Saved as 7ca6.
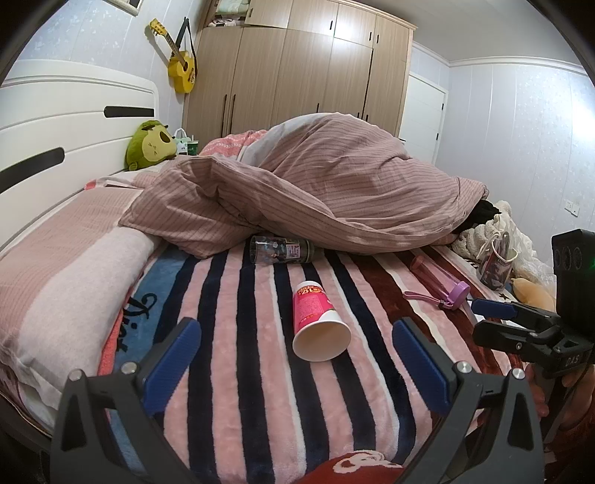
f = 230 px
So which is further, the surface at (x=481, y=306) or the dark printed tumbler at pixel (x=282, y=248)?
I think the dark printed tumbler at pixel (x=282, y=248).

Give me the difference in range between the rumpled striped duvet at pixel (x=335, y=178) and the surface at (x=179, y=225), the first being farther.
13.4 cm.

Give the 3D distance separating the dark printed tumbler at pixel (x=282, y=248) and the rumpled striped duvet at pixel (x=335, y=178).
My estimate is 23.6 cm.

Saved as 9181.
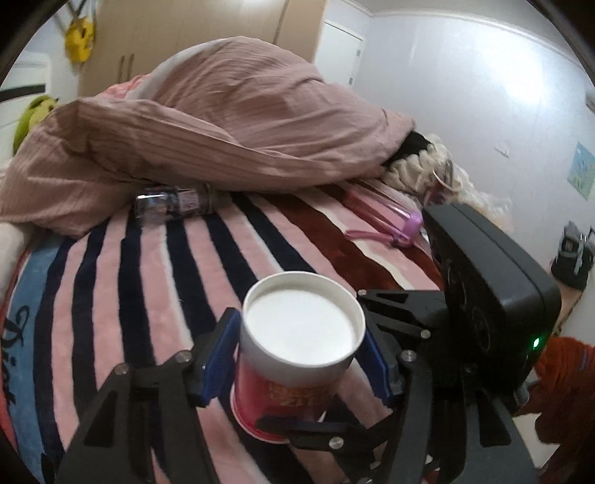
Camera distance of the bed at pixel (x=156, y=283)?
It's roughly 22.8 cm from the lens.

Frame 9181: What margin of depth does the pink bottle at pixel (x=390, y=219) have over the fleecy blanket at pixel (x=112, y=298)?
The pink bottle at pixel (x=390, y=219) sits 27.2 cm further back.

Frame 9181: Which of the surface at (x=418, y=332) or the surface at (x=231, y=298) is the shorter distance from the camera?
The surface at (x=418, y=332) sits closer.

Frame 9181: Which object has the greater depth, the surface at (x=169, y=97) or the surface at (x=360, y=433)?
The surface at (x=169, y=97), I'd say.

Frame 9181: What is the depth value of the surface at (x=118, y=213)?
About 31.3 cm from the camera.

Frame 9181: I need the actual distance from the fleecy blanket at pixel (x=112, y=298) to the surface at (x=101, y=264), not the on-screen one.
About 6.8 cm apart.

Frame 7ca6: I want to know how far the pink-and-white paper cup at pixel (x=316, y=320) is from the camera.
It's roughly 28.6 cm from the lens.

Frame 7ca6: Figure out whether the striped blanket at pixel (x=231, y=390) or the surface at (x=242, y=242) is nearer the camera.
That would be the striped blanket at pixel (x=231, y=390).

